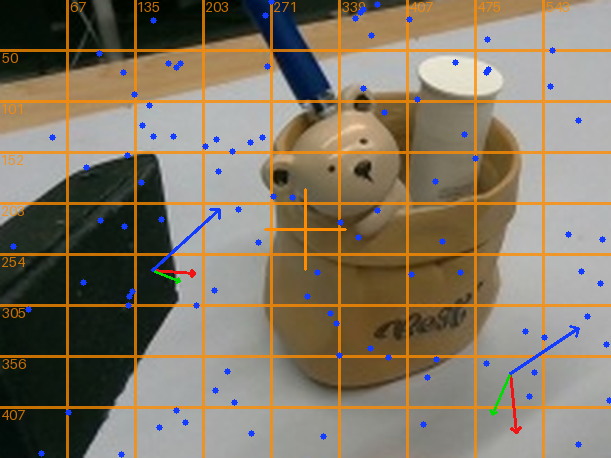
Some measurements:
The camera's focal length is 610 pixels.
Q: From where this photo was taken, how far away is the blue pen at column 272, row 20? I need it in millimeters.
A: roughly 188 mm
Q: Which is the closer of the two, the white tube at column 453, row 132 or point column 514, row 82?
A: the white tube at column 453, row 132
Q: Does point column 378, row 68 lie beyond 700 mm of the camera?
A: no
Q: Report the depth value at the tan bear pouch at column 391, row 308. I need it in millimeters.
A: roughly 184 mm
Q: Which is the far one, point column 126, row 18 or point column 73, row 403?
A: point column 126, row 18
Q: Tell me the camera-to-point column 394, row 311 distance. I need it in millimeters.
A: roughly 185 mm
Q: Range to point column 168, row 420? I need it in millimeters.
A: roughly 211 mm
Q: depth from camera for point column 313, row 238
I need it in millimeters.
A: roughly 174 mm
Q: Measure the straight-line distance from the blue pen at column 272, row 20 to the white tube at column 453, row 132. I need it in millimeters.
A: roughly 66 mm
